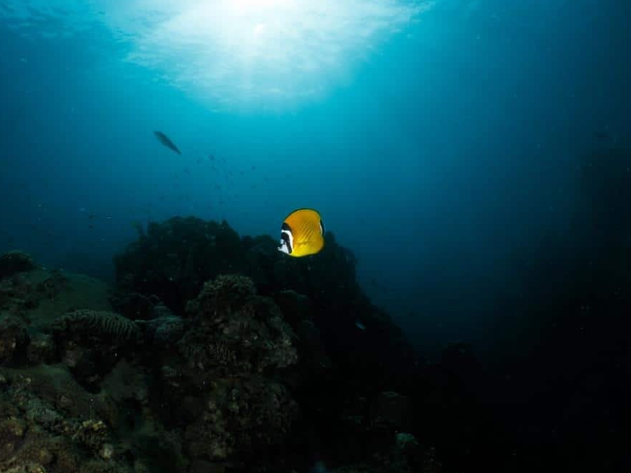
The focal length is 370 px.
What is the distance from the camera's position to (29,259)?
290 inches

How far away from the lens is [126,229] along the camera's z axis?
6045 cm

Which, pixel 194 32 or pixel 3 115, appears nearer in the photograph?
pixel 194 32

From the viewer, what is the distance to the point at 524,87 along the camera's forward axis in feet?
177

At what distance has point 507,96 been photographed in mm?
59900

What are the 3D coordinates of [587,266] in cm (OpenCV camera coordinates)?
(1583, 174, 2265)

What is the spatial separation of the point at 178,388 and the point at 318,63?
149 ft

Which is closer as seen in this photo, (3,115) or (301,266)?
(301,266)

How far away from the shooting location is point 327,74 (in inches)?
1915

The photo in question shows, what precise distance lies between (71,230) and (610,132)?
7777 cm

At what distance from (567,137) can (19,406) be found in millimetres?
70275

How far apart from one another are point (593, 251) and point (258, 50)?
35.8 m

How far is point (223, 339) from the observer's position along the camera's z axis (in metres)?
4.79

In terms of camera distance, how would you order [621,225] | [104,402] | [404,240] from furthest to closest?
[404,240] > [621,225] > [104,402]

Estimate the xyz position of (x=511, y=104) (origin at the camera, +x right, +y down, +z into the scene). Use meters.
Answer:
(31.83, -21.57, 63.02)

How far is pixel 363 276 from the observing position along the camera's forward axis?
49400 millimetres

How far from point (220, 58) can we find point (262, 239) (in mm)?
36472

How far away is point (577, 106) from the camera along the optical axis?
50630 millimetres

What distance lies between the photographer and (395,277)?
49.5 m

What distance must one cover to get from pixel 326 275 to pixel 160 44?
111 ft

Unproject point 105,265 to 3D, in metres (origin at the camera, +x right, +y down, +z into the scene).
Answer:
(-15.11, 2.08, 26.06)

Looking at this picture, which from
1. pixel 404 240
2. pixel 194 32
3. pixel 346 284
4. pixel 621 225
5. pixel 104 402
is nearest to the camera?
pixel 104 402

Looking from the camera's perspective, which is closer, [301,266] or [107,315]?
[107,315]
